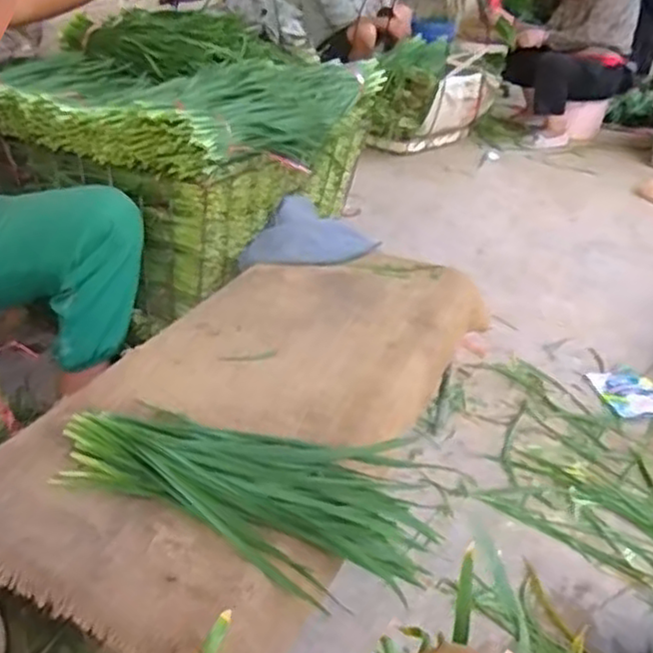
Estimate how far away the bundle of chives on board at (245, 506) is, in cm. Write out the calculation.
Opposite edges: (57, 480), (427, 524)
Real size ≈ 40.8 cm
Size in the image = √((427 − 57)² + (524 − 480)²) = 373 px
Focal length ≈ 710 px
Depth = focal length × real size / size in the image = 710 × 40.8 / 373 = 77.7 cm
